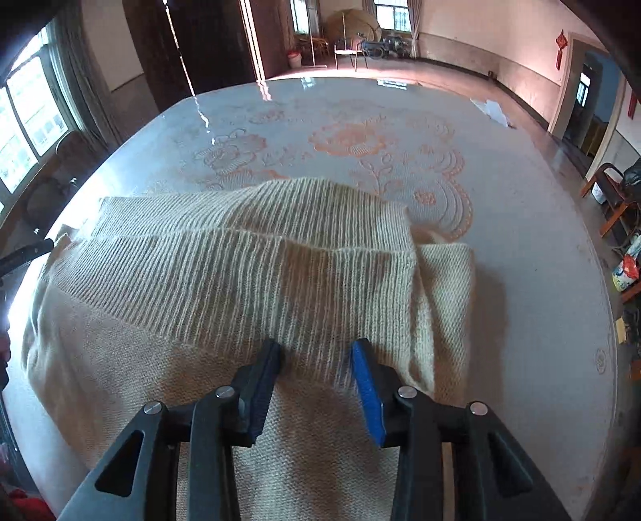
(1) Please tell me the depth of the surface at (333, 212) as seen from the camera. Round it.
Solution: 16 cm
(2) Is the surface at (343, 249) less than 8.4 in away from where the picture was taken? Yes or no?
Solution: Yes
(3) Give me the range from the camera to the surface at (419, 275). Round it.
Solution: 13 cm
